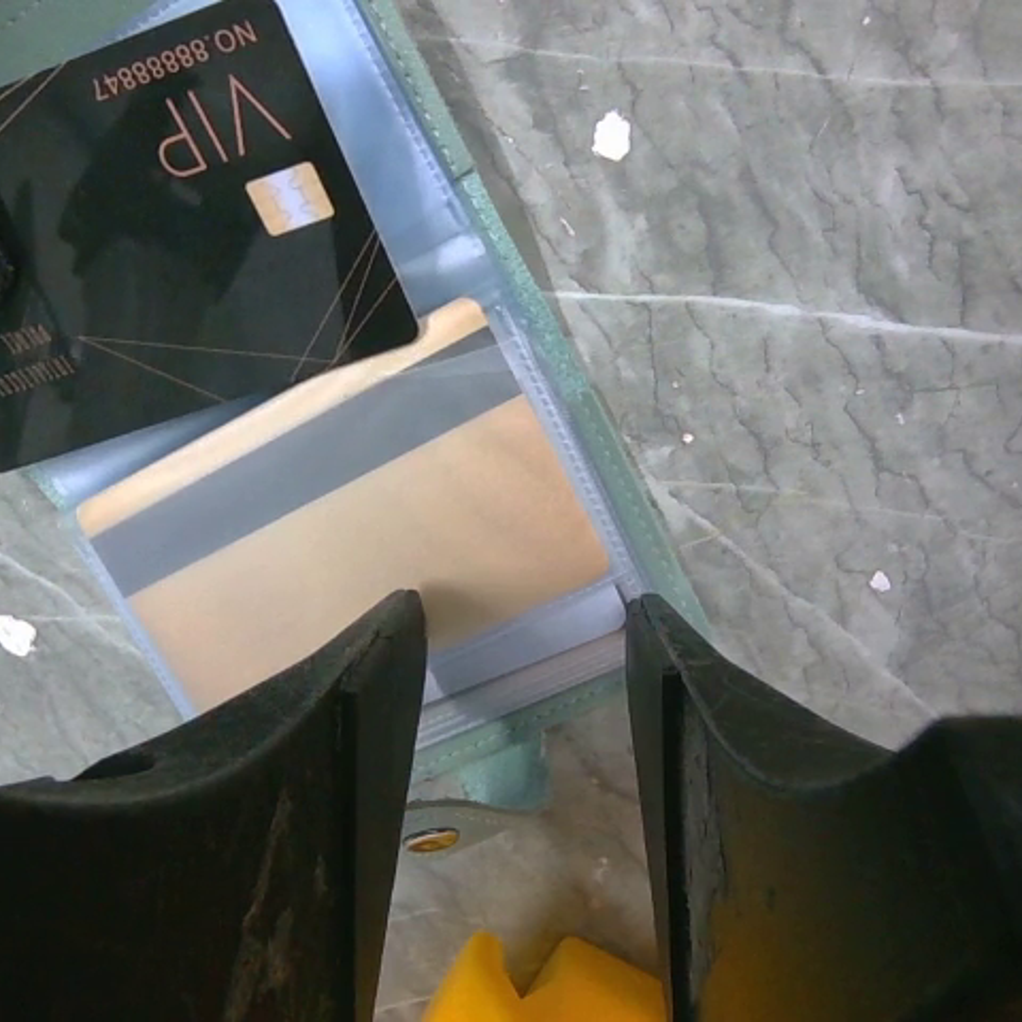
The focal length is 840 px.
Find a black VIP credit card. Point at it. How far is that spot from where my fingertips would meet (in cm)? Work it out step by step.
Where the fingertips would meet: pixel (539, 599), depth: about 14.9 cm
Black VIP credit card: pixel (160, 179), depth: about 12.2 cm
Forward = object depth - fingertip depth = 12.2 - 14.9 = -2.7 cm
Right of the fingertips: about -5.5 cm
Down from the fingertips: about -6.5 cm
Total distance = sqrt(forward^2 + right^2 + down^2) = sqrt((-2.7)^2 + (-5.5)^2 + (-6.5)^2) = 8.9 cm
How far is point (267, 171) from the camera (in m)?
0.123
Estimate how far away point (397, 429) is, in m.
0.144
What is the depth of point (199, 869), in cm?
6.0
